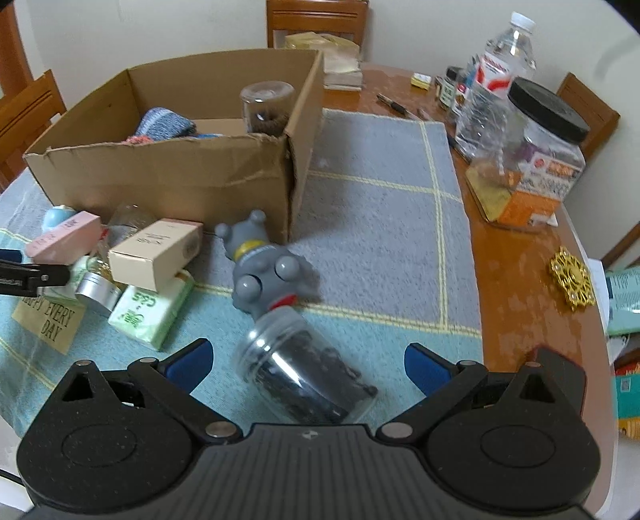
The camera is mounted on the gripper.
For this image, determine the depth of the spot at pixel [422, 51]. Answer in centimetres. Answer in a sentence. -> The image puts the spot at pixel [422, 51] at a depth of 86.8 centimeters.
Report the depth value at the grey toy seen at [266, 270]. Answer in centimetres. Answer in a sentence. -> From where the picture was taken, the grey toy seen at [266, 270] is about 18.9 centimeters away.
I need to know if the black-lidded jar seen at [536, 160] is closer than 30 centimeters to the camera. -> Yes.
Can you tell how far the green tissue pack seen at [154, 308] is from the camera? Answer in centimetres. Answer in a sentence. -> The depth of the green tissue pack seen at [154, 308] is 19.0 centimeters.
How far is the cardboard box seen at [172, 176] from me, looking through this camera? Answer in centimetres. Answer in a sentence. -> The depth at the cardboard box seen at [172, 176] is 18.7 centimeters.
